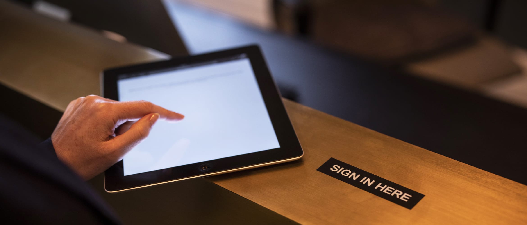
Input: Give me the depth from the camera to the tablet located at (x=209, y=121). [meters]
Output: 0.510 meters
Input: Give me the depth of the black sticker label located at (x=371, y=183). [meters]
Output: 0.458 meters
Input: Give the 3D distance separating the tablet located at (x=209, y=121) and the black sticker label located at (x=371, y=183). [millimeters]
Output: 163 millimeters
